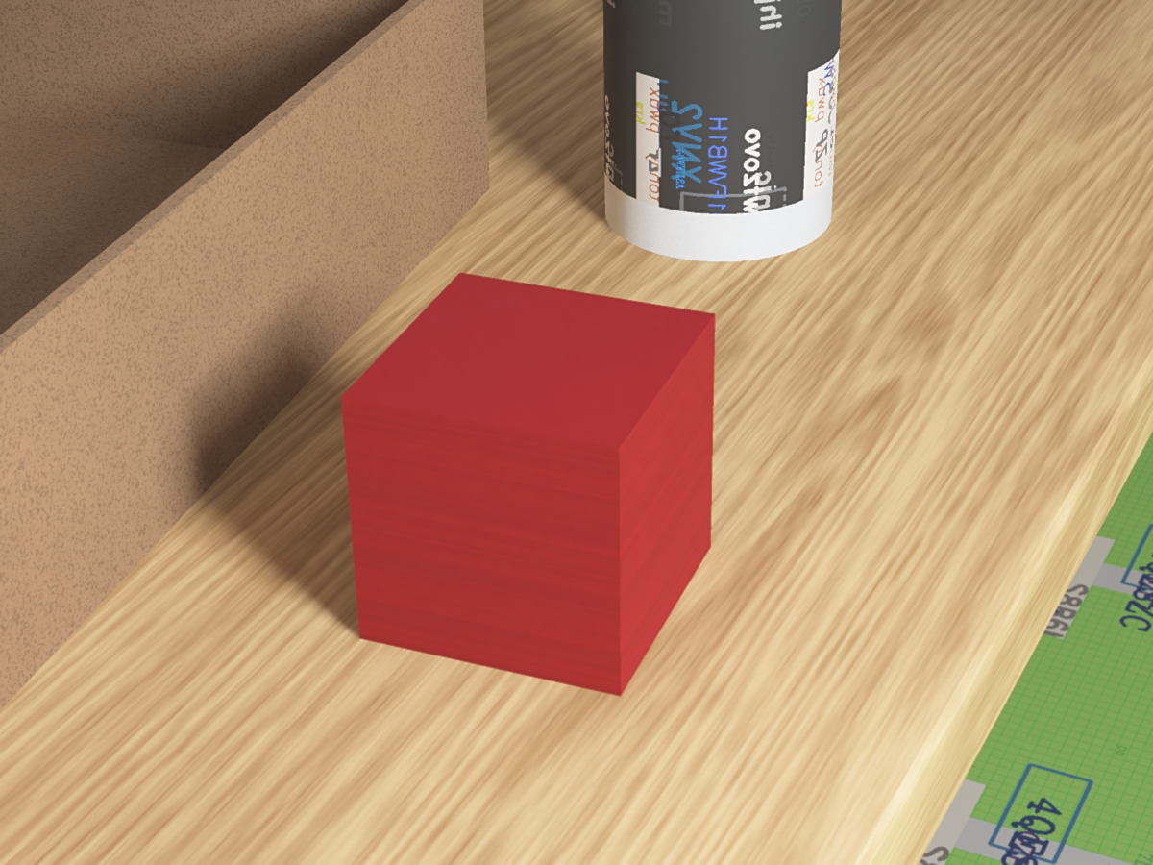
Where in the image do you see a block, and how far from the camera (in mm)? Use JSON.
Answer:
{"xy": [531, 479], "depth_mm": 455}

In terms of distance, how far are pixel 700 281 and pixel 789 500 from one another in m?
0.119

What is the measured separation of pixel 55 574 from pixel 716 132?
24.0 cm

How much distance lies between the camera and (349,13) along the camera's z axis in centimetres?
68.2

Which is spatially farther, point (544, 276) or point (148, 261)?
point (544, 276)

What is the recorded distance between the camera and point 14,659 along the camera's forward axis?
0.475 m

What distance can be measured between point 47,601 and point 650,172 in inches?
9.37

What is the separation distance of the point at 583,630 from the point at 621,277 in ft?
0.642

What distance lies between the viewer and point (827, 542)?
524 mm

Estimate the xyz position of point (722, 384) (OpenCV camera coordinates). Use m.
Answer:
(0.038, -0.012, 0.590)

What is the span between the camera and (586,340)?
0.482 metres

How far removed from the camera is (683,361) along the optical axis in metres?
0.476

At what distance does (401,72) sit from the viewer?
62.0cm

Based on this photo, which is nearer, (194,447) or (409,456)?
(409,456)

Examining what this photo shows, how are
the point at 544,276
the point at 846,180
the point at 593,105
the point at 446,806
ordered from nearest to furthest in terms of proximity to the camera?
the point at 446,806
the point at 544,276
the point at 846,180
the point at 593,105

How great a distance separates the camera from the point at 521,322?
49.0 centimetres

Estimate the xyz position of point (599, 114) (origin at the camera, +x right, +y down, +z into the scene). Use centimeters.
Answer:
(0.7, -10.5, 74.9)

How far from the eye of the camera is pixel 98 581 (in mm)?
504
